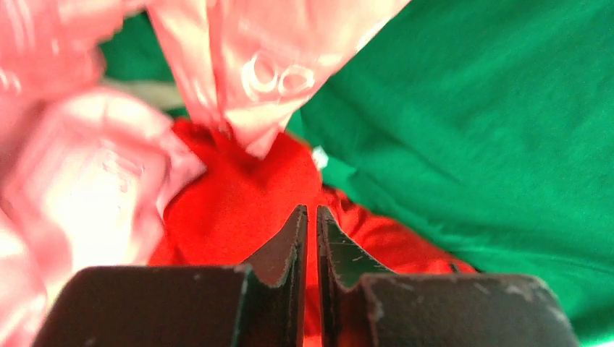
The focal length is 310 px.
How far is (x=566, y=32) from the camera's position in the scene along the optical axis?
0.15 m

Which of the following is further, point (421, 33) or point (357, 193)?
point (357, 193)

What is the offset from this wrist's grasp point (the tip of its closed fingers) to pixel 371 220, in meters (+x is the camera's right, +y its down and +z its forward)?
(0.059, 0.027, 0.164)

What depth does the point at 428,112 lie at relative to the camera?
233 mm

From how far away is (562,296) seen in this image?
0.104ft

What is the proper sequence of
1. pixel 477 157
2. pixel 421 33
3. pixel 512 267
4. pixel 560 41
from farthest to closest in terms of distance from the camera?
pixel 512 267, pixel 477 157, pixel 421 33, pixel 560 41

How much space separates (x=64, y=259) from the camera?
0.21 m

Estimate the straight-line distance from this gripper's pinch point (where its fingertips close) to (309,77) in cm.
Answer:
7.0

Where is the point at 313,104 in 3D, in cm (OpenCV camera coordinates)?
(0.1, -7.5, 33.8)

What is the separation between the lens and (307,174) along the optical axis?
211 mm

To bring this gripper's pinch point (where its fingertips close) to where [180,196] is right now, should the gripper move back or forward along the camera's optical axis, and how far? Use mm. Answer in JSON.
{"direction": "forward", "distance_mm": 59}

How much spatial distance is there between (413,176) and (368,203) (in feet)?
0.19

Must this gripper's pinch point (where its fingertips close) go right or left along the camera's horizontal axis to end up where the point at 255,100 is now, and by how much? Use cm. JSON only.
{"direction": "left", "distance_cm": 3.3}

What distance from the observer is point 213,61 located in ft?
0.55

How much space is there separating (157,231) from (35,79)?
4.98 inches

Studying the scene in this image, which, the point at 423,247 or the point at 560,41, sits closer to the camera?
the point at 560,41

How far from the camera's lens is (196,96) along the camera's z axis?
0.19 metres

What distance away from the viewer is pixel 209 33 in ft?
0.51

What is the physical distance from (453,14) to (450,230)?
7.39 inches

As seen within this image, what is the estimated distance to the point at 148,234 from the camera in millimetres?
238

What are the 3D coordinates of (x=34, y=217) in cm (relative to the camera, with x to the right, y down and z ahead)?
(-17.3, 2.7, 19.2)

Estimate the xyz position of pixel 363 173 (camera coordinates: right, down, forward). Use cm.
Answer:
(5.3, 0.0, 32.4)

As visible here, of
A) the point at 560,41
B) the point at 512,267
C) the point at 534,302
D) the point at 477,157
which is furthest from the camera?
the point at 512,267

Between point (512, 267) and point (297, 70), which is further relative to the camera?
point (512, 267)

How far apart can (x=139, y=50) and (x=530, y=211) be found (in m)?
0.34

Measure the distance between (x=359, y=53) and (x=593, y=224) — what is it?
0.20 meters

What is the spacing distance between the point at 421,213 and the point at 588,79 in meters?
0.17
